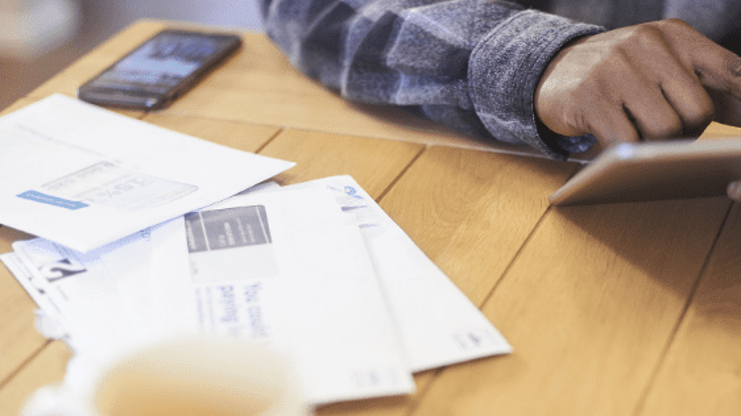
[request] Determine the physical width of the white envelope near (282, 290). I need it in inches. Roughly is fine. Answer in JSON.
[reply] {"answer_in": 4}
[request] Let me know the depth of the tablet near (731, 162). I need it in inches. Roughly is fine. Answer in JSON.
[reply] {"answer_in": 29}
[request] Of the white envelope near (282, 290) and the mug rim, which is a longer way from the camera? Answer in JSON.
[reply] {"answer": "white envelope"}
